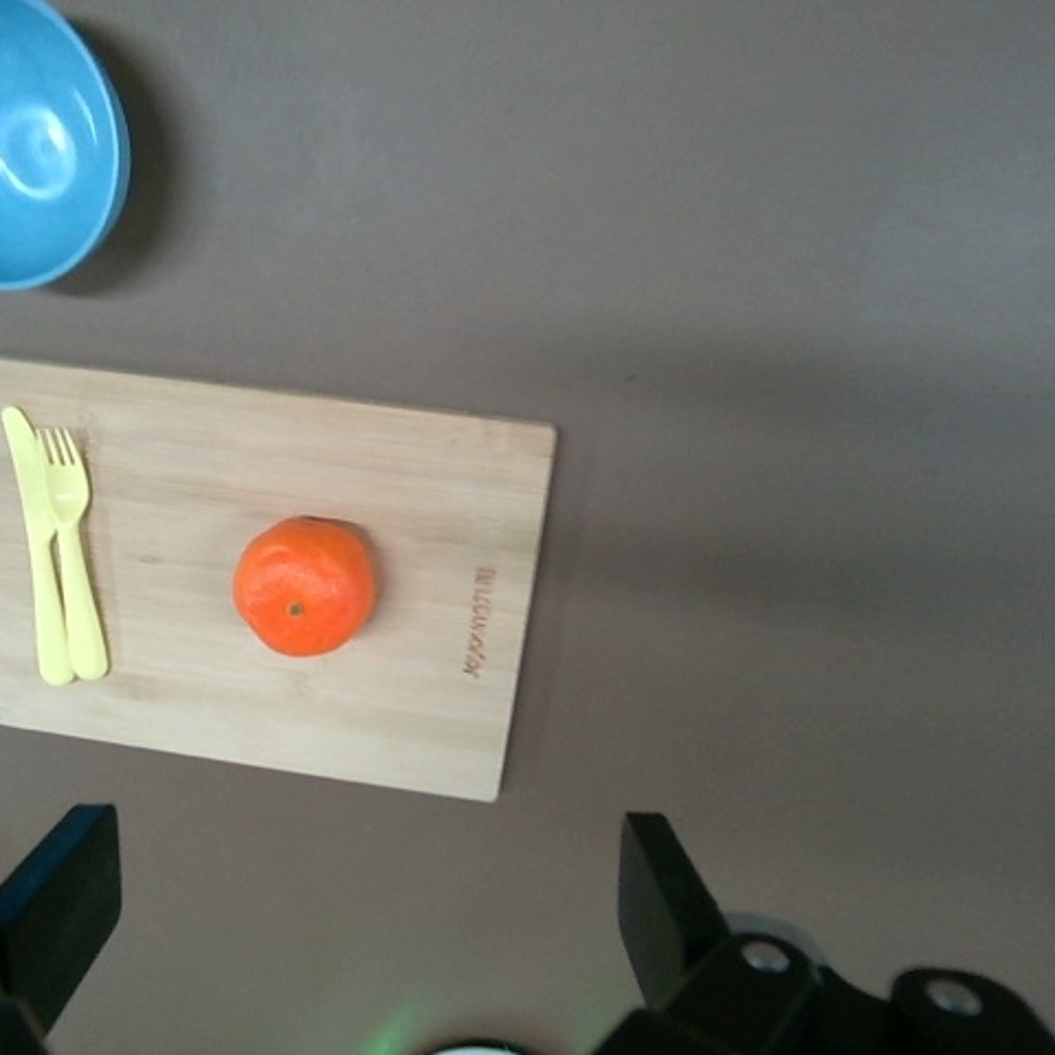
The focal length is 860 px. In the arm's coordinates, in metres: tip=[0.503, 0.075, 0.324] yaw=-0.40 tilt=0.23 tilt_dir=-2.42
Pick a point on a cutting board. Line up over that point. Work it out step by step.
Cutting board: pixel (187, 583)
Spot straight below the gripper: (463, 482)
Error right in the picture ≈ -0.164 m
Error up in the picture ≈ -0.063 m
Picture right, in the arm's axes = (cos(yaw), sin(yaw)) = (cos(-0.40), sin(-0.40)) = (0.921, -0.389)
Picture up, in the arm's axes = (-sin(yaw), cos(yaw)) = (0.389, 0.921)
Move = error right × picture right + error up × picture up = -0.164 × (0.921, -0.389) + (-0.063) × (0.389, 0.921) = (-0.176, 0.006) m
Target = tip + move = (0.503, 0.075) + (-0.176, 0.006) = (0.327, 0.081) m
Distance to move = √((-0.176)² + 0.006²) = 0.176 m
Lined up before the move (within 0.02 m)? 0.176 ≥ 0.02, so no
